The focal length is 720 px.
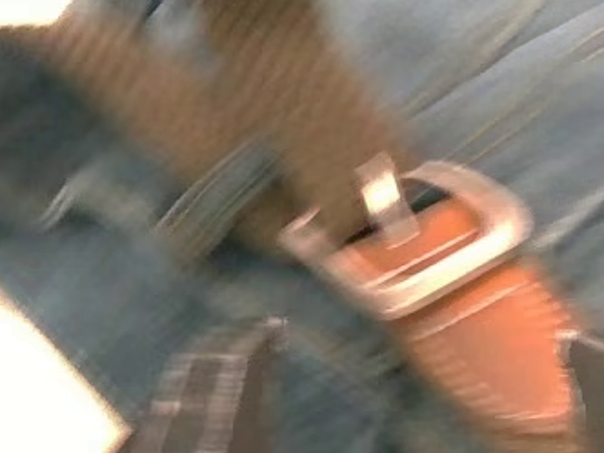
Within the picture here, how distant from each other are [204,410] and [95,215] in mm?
145

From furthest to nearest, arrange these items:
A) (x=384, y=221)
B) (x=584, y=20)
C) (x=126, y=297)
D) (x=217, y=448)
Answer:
(x=584, y=20), (x=126, y=297), (x=384, y=221), (x=217, y=448)

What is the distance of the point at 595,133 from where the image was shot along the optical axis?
0.616 ft

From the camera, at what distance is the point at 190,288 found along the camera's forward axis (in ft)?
0.610

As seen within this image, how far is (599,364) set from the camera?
8.5 centimetres

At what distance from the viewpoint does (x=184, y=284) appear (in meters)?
0.187

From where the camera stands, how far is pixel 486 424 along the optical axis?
0.132m

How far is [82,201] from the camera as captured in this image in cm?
20.8

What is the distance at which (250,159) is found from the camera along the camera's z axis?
18.1cm

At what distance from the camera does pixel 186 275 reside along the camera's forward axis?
188 millimetres

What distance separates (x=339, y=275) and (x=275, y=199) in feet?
0.103

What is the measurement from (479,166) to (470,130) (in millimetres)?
17

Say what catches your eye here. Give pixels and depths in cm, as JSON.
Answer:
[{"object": "buckle", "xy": [424, 239], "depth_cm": 15.7}]

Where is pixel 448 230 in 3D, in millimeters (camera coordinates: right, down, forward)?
(33, 1, 156)

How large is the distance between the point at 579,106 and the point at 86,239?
144 millimetres

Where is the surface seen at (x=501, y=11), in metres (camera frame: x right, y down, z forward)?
(0.068, -0.073, 0.240)

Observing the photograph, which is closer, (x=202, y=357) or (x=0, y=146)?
(x=202, y=357)

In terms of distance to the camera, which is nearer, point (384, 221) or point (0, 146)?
point (384, 221)
